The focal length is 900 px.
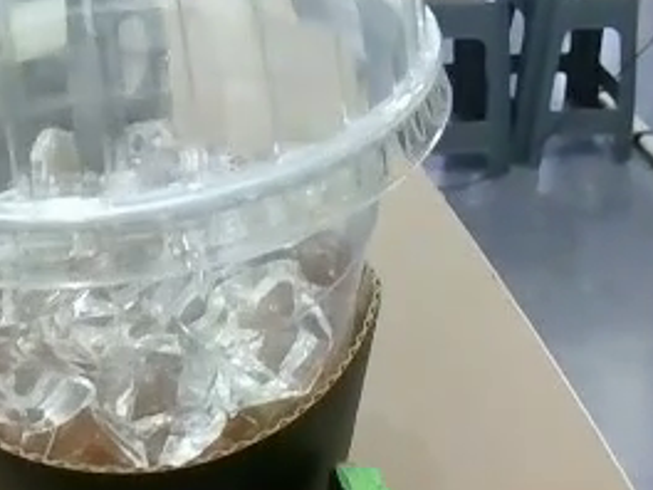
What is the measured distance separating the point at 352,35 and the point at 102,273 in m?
0.038

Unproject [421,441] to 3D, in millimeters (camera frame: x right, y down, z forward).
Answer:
(28, 56, 252)

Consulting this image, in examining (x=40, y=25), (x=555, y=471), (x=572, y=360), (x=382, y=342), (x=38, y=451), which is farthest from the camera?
(x=572, y=360)

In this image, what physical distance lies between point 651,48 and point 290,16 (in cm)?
274.5

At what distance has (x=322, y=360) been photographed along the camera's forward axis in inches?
5.02

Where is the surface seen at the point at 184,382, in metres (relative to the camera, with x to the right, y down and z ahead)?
(-0.018, 0.018, 0.114)

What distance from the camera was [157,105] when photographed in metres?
0.090

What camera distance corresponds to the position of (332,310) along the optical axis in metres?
0.123

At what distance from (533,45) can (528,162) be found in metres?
0.270

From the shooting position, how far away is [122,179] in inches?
3.50

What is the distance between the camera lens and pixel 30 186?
87mm

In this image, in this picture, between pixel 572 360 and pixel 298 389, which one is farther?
pixel 572 360

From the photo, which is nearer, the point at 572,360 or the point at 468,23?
the point at 572,360

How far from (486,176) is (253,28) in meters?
1.941

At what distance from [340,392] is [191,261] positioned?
0.166 feet

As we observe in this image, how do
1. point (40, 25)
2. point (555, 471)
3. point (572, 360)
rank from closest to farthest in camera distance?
point (40, 25)
point (555, 471)
point (572, 360)

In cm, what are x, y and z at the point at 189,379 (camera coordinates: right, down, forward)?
(-1.7, 1.7, 11.4)

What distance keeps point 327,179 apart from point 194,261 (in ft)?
0.055

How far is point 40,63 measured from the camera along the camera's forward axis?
89 millimetres

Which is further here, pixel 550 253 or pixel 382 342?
pixel 550 253

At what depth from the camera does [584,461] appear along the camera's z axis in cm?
24.7

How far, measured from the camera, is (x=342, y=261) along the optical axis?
0.116 m

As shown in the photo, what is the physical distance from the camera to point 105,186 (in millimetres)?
88
